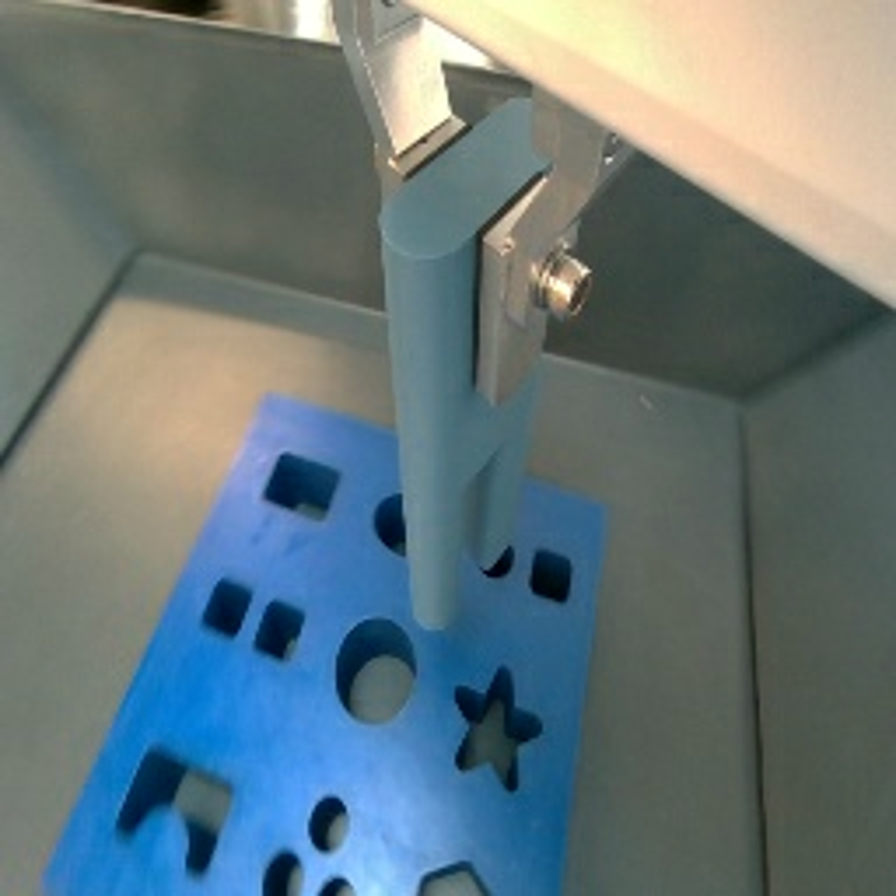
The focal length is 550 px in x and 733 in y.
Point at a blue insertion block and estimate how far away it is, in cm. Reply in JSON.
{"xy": [288, 722], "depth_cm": 27.6}
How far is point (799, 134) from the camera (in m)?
0.061
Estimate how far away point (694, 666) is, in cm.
33.8
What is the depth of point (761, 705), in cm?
31.9
